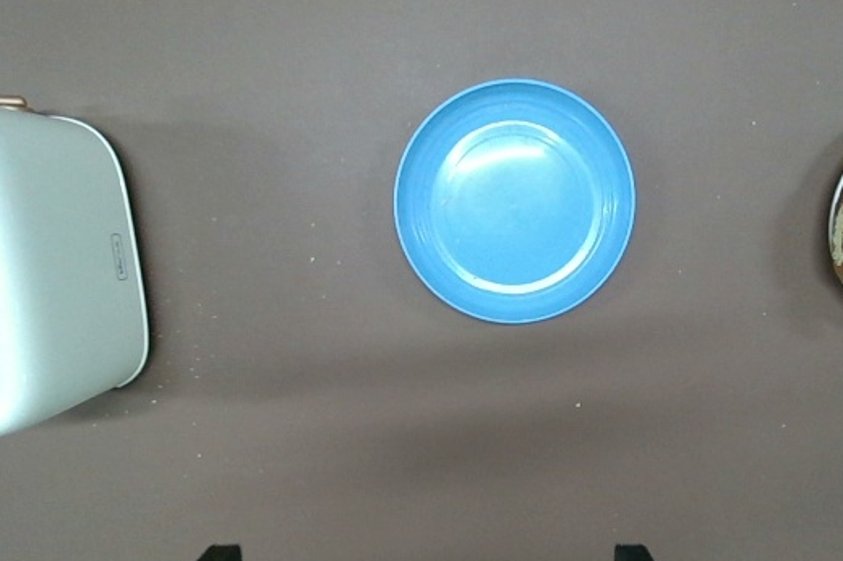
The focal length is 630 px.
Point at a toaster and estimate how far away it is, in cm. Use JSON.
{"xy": [46, 289], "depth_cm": 41.6}
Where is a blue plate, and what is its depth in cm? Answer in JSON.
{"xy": [514, 195], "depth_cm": 53.1}
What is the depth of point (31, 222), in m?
0.408
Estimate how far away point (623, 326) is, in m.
0.559
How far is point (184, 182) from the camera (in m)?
0.537
